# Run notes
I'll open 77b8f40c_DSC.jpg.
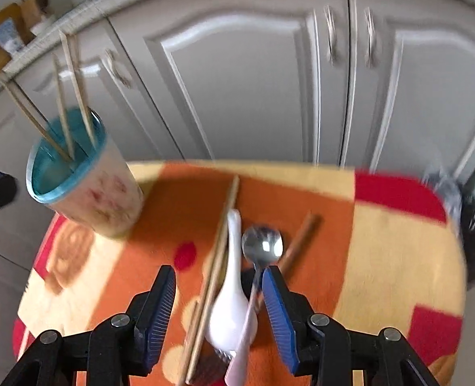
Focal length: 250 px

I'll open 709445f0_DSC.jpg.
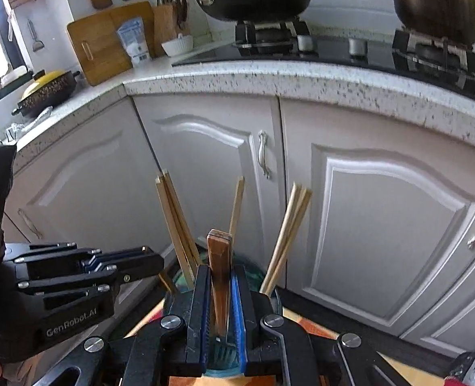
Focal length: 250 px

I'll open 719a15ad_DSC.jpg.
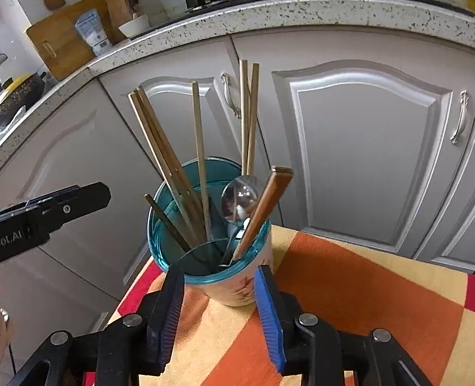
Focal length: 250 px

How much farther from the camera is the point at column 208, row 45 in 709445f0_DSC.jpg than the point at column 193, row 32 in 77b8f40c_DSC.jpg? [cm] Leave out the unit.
45.5
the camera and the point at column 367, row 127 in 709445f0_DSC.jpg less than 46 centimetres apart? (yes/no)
Yes
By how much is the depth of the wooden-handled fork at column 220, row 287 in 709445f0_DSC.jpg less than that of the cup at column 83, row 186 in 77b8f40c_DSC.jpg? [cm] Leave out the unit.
9.7
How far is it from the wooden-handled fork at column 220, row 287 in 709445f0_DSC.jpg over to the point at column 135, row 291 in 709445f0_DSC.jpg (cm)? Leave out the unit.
87.8
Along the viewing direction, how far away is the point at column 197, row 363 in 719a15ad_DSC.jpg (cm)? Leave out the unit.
24.4
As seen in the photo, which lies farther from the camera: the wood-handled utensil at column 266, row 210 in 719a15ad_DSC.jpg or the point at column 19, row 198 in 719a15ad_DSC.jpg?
point at column 19, row 198 in 719a15ad_DSC.jpg
